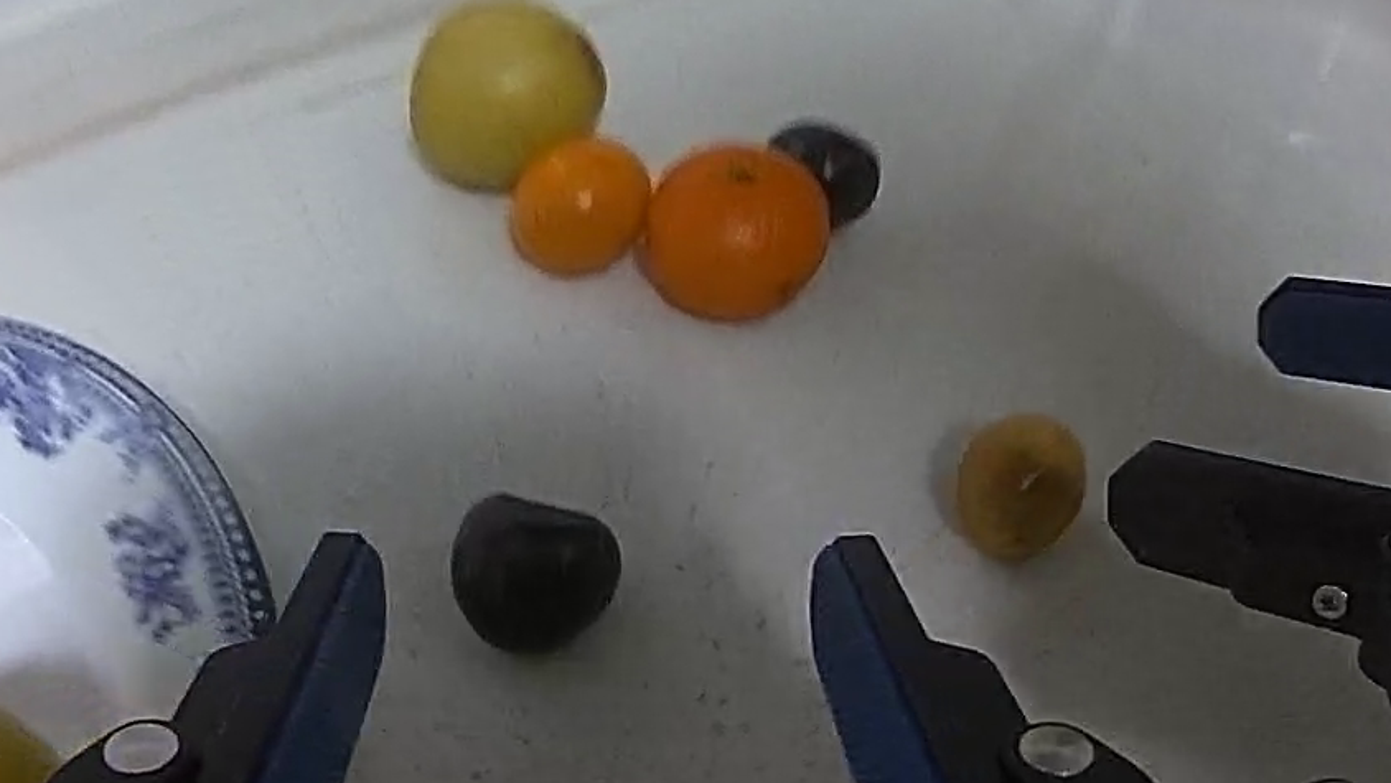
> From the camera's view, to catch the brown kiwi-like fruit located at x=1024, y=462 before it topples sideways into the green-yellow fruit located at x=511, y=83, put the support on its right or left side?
Left
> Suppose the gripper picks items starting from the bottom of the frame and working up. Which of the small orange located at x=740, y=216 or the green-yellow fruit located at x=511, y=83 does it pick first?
The small orange
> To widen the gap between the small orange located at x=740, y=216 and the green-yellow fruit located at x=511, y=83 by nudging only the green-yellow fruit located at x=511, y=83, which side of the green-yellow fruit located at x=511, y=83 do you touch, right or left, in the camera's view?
Right
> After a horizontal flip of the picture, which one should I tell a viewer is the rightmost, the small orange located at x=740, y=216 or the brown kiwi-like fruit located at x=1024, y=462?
The small orange
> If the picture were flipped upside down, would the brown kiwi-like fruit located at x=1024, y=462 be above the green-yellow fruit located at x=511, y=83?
Yes
